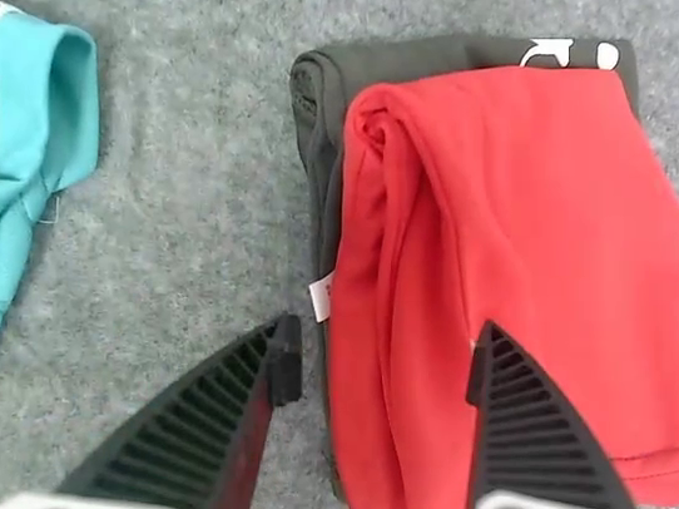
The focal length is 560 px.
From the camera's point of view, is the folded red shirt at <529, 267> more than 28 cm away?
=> No
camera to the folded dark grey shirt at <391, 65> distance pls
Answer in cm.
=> Roughly 18.5 cm
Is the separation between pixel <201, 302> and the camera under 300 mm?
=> Yes
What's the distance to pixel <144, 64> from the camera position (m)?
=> Roughly 0.195 m
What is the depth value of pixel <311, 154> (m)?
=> Roughly 0.186 m
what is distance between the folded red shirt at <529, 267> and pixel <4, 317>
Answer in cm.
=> Roughly 17.2 cm
